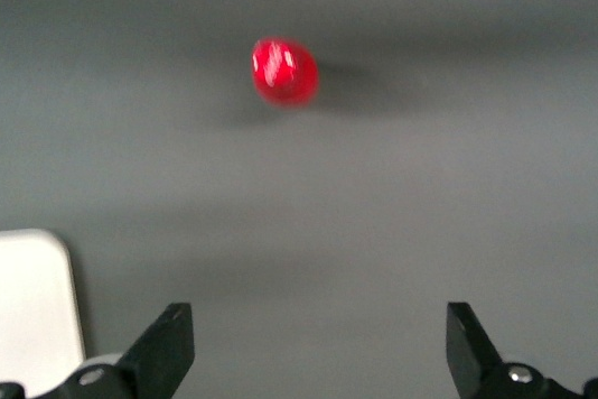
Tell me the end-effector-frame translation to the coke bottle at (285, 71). Left: 2.7 centimeters, then up: 9.5 centimeters, then forward: 13.1 centimeters
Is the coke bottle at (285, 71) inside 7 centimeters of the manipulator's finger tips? Nope
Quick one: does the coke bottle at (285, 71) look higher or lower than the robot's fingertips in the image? Higher
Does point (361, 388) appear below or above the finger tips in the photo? Below
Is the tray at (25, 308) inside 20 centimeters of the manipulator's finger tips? Nope
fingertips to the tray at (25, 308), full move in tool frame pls Left: 32.1 centimeters, then down: 13.5 centimeters, then forward: 27.2 centimeters
